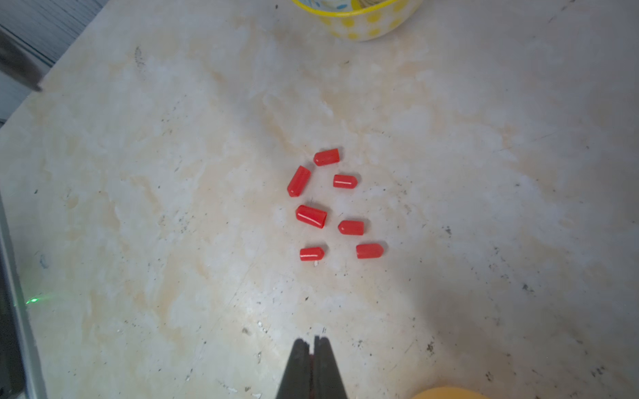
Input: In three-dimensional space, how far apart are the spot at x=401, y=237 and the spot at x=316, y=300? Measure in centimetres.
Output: 7.6cm.
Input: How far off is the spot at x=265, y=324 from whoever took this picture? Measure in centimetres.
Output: 17.6cm.
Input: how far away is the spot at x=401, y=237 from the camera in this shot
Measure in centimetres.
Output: 16.4cm.
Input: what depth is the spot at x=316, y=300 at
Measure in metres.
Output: 0.170m.
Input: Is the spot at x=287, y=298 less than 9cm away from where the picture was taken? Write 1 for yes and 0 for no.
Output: 0
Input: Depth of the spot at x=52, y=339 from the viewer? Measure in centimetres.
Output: 23.0cm.
